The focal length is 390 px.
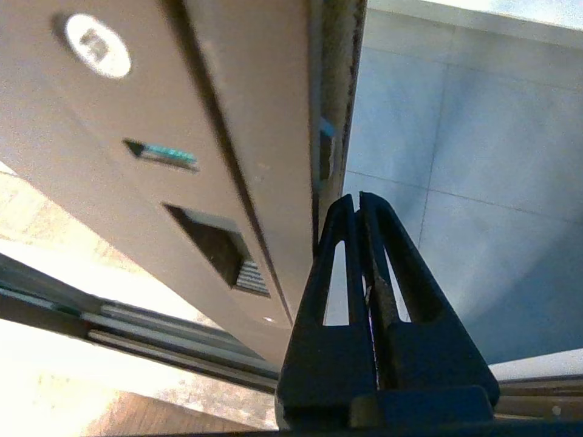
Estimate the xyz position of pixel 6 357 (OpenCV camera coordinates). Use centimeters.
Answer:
(-83.3, 40.9, 123.3)

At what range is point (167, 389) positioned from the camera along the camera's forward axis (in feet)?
3.743

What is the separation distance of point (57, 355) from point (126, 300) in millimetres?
252

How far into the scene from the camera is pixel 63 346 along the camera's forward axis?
122.7 cm

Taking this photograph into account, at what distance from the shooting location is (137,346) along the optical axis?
1.202m

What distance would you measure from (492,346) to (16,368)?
1427 mm

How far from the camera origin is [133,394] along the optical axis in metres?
1.149

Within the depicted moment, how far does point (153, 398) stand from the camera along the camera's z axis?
1.136 metres

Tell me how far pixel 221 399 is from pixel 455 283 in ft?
2.644

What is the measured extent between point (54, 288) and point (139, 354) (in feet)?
1.031

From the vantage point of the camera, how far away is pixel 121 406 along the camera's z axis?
1.139 m

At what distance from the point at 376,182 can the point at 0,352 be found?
1.294m

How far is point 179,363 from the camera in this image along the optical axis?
1168 millimetres

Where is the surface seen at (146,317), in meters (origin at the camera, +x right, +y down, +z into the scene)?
(-0.425, 0.293, 1.202)

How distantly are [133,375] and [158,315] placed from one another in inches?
7.04

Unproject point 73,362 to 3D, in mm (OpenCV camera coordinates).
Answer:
(-633, 421, 1204)

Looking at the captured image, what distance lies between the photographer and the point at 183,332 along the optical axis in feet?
3.835

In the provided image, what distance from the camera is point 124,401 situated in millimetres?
1144
